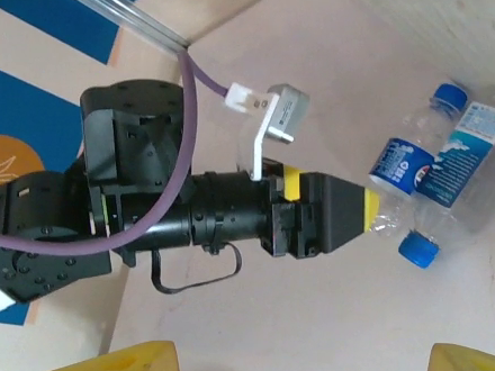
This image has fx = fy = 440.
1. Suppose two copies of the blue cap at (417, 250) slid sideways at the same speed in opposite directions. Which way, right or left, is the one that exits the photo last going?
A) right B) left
B)
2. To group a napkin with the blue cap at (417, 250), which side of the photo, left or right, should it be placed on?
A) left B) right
B)
